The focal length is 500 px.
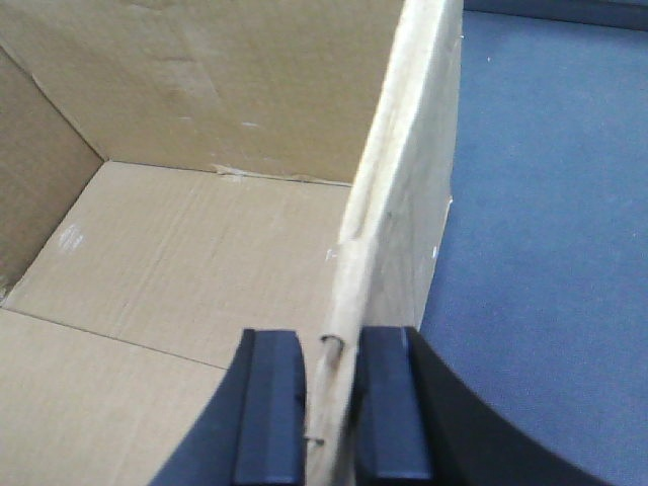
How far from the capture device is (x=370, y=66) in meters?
0.262

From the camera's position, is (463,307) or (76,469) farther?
(463,307)

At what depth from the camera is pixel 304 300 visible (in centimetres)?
32.0

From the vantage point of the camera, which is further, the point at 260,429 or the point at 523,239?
the point at 523,239

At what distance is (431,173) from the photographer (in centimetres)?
17.9

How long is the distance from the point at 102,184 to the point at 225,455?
387 millimetres

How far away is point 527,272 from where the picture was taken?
1.714ft

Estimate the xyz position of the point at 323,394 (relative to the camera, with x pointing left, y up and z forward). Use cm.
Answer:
(0.0, -3.2, 9.5)

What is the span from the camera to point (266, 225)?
357 millimetres

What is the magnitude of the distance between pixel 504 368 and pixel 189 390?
30.3 cm

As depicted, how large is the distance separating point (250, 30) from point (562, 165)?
0.462 metres

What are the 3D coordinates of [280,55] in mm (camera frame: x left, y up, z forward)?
(23, 92, 273)

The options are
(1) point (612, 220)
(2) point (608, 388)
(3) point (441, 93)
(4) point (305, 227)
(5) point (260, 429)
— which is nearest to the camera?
(5) point (260, 429)

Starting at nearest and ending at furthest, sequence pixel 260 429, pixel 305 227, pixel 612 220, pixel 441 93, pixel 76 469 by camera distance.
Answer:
pixel 260 429 < pixel 441 93 < pixel 76 469 < pixel 305 227 < pixel 612 220

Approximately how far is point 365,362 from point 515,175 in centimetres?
54.6

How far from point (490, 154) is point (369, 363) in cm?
53.6

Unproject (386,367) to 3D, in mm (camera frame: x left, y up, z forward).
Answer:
(-12, -26, 93)

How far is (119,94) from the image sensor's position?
34.4cm

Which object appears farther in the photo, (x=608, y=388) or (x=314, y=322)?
(x=608, y=388)

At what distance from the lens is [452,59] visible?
0.510ft

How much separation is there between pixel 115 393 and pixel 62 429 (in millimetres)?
36

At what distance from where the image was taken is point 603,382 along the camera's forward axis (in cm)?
45.0

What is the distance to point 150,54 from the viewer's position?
302 mm
